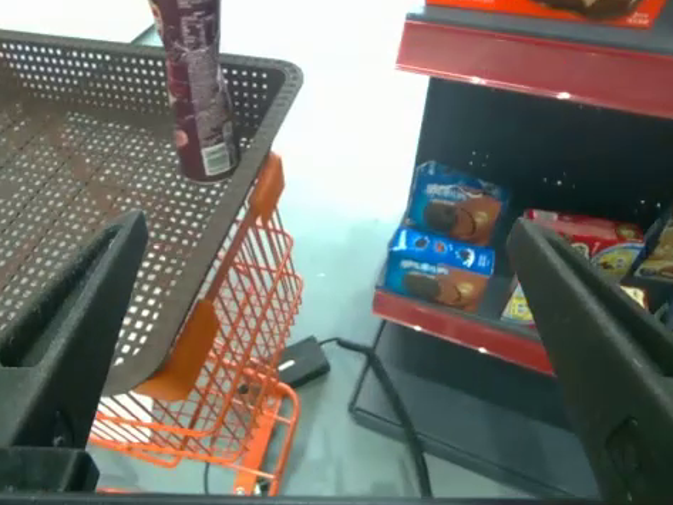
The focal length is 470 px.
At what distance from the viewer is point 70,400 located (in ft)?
0.26

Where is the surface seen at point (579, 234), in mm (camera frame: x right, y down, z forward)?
(302, -23, 608)

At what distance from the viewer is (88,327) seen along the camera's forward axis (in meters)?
0.09

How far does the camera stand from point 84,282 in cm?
9.3

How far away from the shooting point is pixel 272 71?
0.46 meters

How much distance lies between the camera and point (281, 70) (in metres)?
0.45

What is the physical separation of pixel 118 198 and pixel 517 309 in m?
0.50

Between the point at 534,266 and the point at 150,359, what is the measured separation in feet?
0.72

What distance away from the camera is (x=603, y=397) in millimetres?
93

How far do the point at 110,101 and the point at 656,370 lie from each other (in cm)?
56.6

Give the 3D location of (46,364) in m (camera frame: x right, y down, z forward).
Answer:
(-0.049, 0.019, 0.073)

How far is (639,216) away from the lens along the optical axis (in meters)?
0.64

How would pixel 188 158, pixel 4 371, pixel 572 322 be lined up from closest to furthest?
pixel 4 371 → pixel 572 322 → pixel 188 158

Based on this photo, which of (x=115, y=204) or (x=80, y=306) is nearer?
(x=80, y=306)

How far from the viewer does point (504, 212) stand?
66.7 cm

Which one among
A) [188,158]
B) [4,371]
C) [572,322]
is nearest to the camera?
[4,371]

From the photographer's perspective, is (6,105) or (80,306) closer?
(80,306)

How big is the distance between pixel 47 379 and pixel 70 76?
0.55 meters

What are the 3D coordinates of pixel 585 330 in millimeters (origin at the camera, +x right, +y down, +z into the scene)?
(51, 16, 99)

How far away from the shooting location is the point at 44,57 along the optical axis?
0.49 m

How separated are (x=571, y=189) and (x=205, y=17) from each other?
52.3cm

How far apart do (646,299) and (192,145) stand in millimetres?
570

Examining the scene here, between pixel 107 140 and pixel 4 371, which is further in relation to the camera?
pixel 107 140
